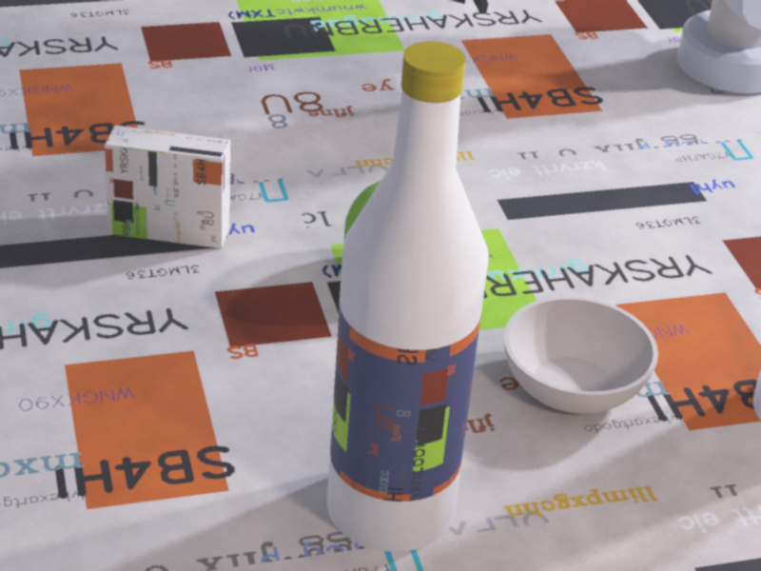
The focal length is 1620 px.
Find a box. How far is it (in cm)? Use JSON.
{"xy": [167, 186], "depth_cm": 112.2}
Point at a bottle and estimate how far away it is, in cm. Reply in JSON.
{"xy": [408, 325], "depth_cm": 82.8}
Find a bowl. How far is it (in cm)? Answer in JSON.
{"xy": [579, 353], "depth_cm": 107.3}
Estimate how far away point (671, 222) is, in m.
1.212
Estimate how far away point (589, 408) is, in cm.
100.5
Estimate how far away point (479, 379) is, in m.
1.054
